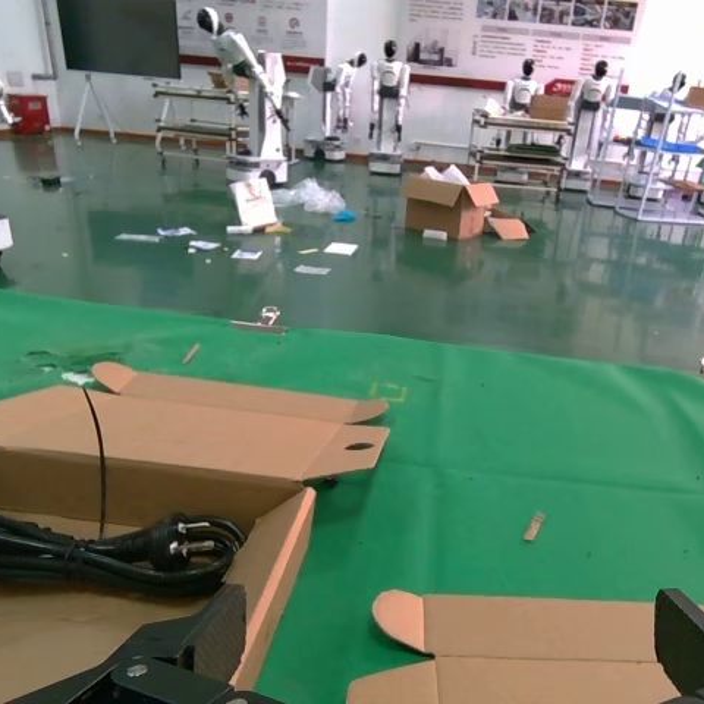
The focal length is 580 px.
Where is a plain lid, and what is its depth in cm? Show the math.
Pixel: (128, 382)
Edges: (94, 375), (380, 416)
Span in pixels = √((380 − 94)² + (416 − 375)²) = 289 px
Real span ≈ 29.2 cm
Depth = focal length × real span / span in pixels = 580 × 29.2 / 289 = 58.6 cm
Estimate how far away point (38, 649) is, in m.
0.316
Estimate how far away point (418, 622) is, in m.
0.351
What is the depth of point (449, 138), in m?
5.981
